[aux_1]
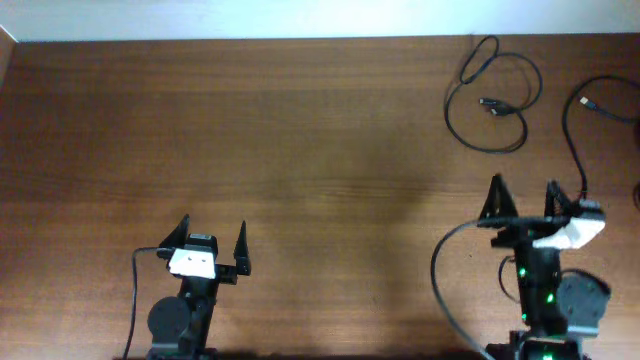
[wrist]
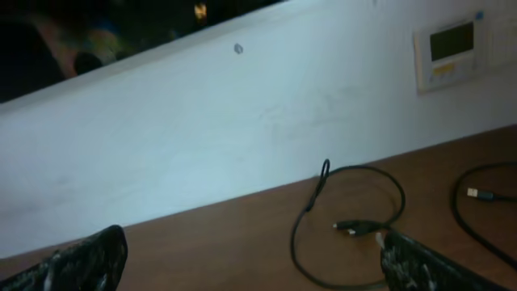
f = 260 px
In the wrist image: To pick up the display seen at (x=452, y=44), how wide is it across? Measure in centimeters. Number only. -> 5
